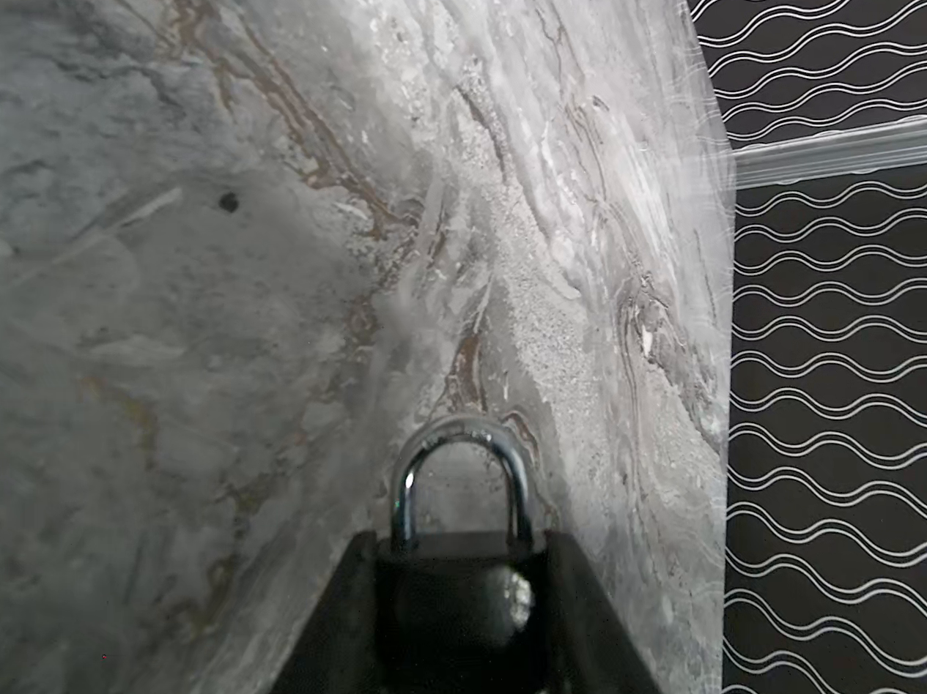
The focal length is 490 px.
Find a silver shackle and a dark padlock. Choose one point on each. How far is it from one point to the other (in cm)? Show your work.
Silver shackle: at (493, 437), depth ≈ 9.0 cm
Dark padlock: at (464, 587), depth ≈ 7.9 cm
Offset in the image plane ≈ 2.0 cm
Depth offset = 9.0 - 7.9 = 1.1 cm
Total distance = √(offset in the image plane² + depth offset²) = √(2.0² + 1.1²) = 2.3 cm
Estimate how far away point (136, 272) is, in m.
0.091
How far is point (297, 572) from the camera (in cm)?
11.5
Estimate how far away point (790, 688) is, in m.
0.474
